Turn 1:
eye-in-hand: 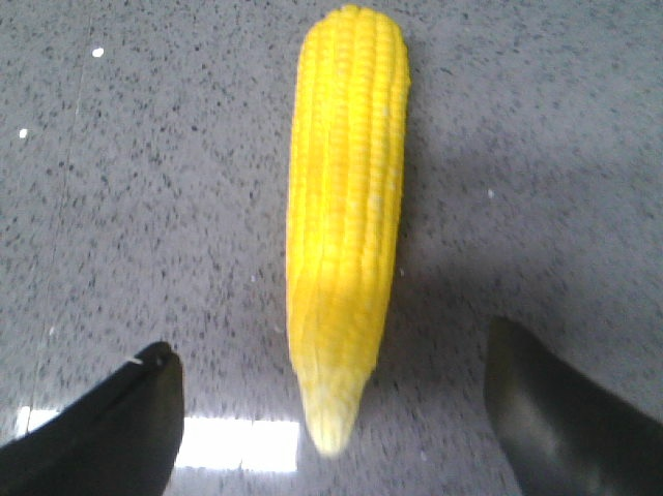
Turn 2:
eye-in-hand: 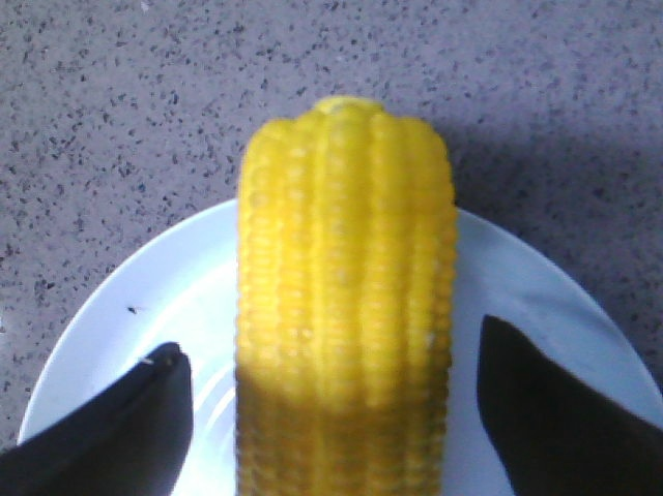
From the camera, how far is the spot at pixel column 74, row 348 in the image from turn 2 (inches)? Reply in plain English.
6.2 inches.
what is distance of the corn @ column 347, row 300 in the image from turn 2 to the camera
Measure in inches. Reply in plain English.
3.8 inches.
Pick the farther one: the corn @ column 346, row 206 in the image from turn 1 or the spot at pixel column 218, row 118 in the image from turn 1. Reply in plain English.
The spot at pixel column 218, row 118 in the image from turn 1 is deeper.
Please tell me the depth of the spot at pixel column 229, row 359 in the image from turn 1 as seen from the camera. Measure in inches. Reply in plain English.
Roughly 9.3 inches.
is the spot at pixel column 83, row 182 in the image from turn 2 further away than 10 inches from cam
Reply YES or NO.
NO
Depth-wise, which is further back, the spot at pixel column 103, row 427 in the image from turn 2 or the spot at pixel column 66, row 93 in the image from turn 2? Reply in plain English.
The more distant is the spot at pixel column 66, row 93 in the image from turn 2.
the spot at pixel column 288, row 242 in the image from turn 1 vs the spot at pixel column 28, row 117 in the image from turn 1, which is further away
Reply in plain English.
The spot at pixel column 28, row 117 in the image from turn 1 is further.
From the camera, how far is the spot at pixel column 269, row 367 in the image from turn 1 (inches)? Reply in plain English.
Looks like 9.3 inches.
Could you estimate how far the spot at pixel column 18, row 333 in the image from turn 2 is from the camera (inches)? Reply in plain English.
Estimated at 7.1 inches.
